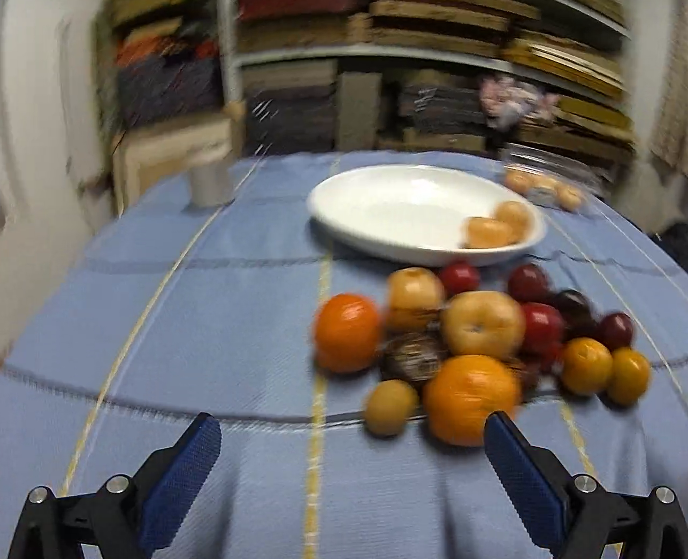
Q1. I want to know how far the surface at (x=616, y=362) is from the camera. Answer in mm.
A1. about 159 millimeters

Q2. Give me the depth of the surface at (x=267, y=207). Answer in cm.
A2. about 43 centimeters

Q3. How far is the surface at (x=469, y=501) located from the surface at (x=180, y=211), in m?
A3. about 0.49 meters

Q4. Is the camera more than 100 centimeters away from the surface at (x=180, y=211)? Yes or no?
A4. no

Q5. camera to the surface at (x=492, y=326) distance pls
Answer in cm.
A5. about 16 centimeters

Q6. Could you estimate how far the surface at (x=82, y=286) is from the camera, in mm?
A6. about 280 millimeters

